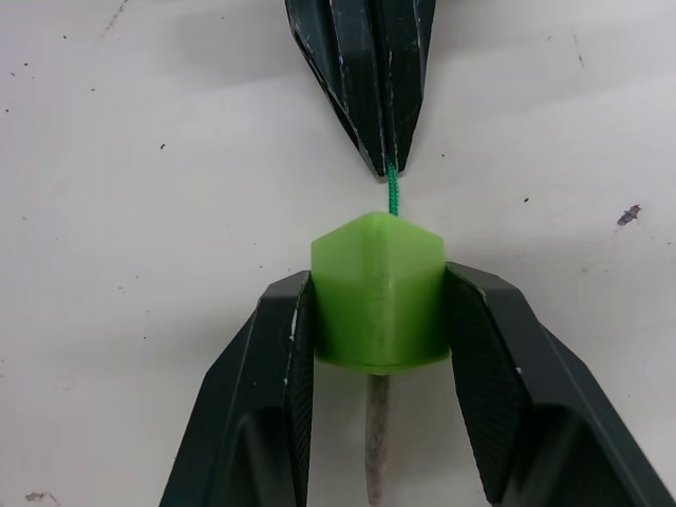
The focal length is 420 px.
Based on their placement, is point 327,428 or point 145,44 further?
point 145,44

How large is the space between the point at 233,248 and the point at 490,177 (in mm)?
67

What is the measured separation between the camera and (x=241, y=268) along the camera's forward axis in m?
0.102

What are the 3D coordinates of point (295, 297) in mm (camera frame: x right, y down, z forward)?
(-8, 9, 79)

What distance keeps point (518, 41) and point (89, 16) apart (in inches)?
4.88

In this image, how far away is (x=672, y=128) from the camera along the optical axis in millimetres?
106

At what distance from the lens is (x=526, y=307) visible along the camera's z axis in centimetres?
6.9

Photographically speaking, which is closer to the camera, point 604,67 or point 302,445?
point 302,445

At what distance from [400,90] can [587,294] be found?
6.5 centimetres

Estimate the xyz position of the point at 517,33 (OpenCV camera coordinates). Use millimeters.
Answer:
(50, -60, 113)

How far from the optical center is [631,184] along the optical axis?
10.3cm

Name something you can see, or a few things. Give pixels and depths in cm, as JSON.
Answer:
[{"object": "lime green wedge", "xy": [377, 286], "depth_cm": 7.8}]

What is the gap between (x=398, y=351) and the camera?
0.077 metres

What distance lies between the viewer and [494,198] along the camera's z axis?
0.103 m

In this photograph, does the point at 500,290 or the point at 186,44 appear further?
the point at 186,44

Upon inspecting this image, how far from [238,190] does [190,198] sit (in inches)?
0.49

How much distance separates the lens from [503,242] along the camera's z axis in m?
0.101

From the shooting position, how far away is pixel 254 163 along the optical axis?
0.353 feet
